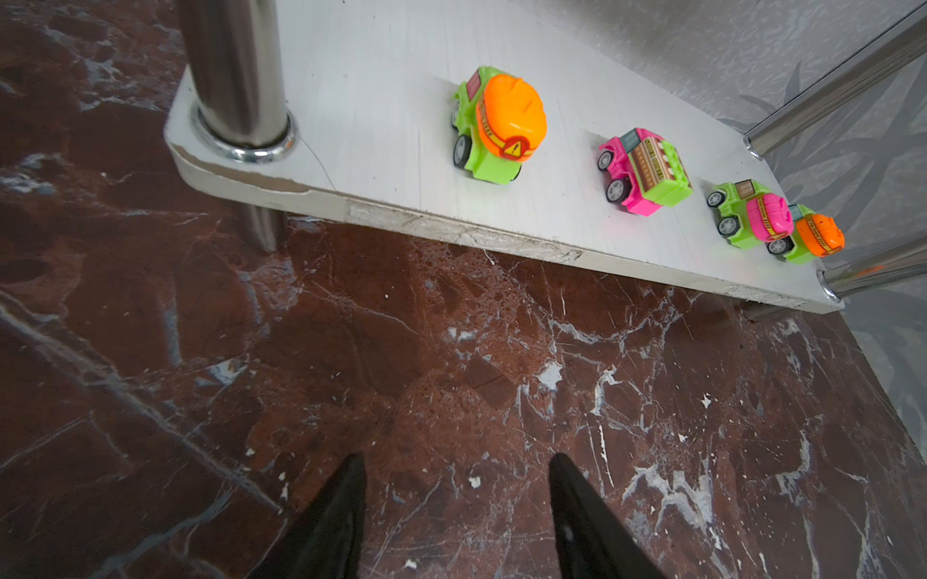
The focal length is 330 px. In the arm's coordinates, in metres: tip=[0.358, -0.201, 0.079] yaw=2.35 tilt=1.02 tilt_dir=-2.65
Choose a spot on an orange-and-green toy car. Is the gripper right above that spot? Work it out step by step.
Orange-and-green toy car: at (497, 119)
Spot straight below the gripper: (393, 476)
Offset right in the picture: about 0.001 m
Offset up in the picture: about 0.111 m
Picture right, in the arm's axes = (cos(yaw), sin(yaw)) = (cos(2.35), sin(2.35)) = (-0.703, 0.711)
Picture up, in the arm's axes = (-sin(yaw), cos(yaw)) = (-0.711, -0.703)
Move = offset right * picture right + offset up * picture up = 0.001 * (-0.703, 0.711) + 0.111 * (-0.711, -0.703) = (-0.080, -0.077) m
Goal = tip + move = (0.358, -0.201) + (-0.080, -0.077) = (0.278, -0.278) m
Distance to move = sqrt((-0.080)^2 + (-0.077)^2) = 0.111 m
Lined up (within 0.02 m)? 0.111 >= 0.02, so no
